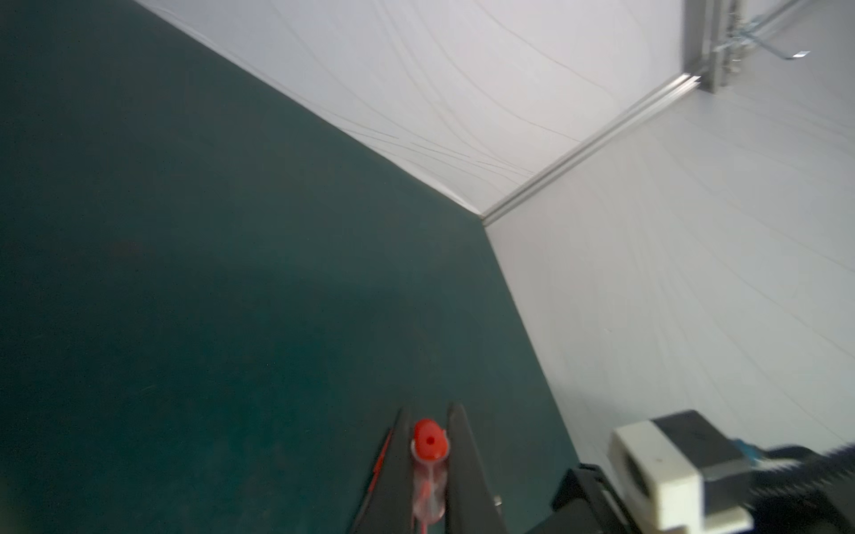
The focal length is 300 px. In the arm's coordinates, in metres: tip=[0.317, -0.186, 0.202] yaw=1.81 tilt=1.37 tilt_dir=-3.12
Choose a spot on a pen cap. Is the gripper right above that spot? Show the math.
Pen cap: at (429, 462)
Where the gripper would land: (204, 507)
Gap right in the picture ≈ -0.012 m, after correcting for the viewing angle (in raw pixels, the point is right of the landing spot)
Gap up in the picture ≈ -0.014 m, after correcting for the viewing angle (in raw pixels, the point is above the landing spot)
Picture right, in the arm's axes = (cos(yaw), sin(yaw)) = (cos(1.81), sin(1.81)) = (-0.237, 0.972)
Picture up, in the arm's axes = (-sin(yaw), cos(yaw)) = (-0.972, -0.237)
Move = gap right × picture right + gap up × picture up = -0.012 × (-0.237, 0.972) + (-0.014) × (-0.972, -0.237) = (0.016, -0.008) m
Target = tip + move = (0.317, -0.186) + (0.016, -0.008) = (0.333, -0.194) m
Length of the move = √(0.016² + (-0.008)²) = 0.018 m
Lined up (within 0.02 m)? 0.018 < 0.02, so yes
